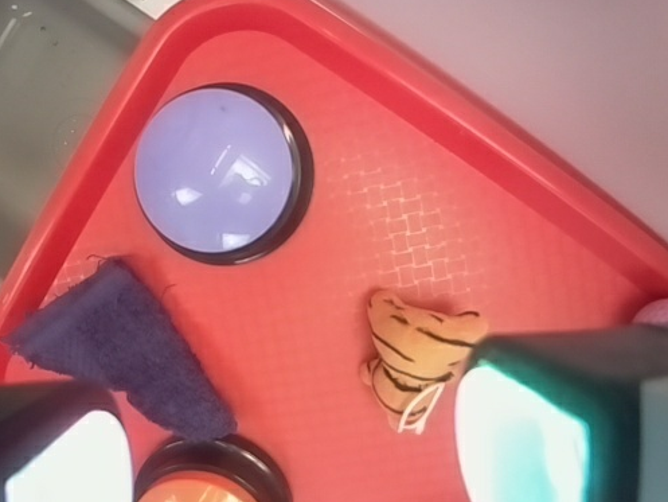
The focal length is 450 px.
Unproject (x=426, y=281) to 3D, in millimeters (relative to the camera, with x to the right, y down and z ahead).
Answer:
(50, 17, 243)

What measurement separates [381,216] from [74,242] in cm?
17.0

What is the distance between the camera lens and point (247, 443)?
239mm

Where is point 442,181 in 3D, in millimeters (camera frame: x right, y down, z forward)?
(58, -37, 239)

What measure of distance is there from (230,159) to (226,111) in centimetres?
2.2

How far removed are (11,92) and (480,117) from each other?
0.852 feet

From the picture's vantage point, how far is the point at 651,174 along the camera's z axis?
20.9cm

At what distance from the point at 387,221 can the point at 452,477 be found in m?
0.149

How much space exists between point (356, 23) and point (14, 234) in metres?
0.225

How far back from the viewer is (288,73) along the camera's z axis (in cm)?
23.2

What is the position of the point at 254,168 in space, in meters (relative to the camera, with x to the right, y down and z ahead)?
(-0.036, -0.037, 0.200)

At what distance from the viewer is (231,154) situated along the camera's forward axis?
0.198 meters

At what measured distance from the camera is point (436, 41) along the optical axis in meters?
0.208

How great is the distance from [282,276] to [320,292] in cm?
2.2

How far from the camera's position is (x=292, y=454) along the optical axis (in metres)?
0.248

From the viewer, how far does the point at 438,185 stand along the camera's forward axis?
0.786 ft

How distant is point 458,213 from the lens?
0.241 m

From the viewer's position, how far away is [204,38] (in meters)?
0.226
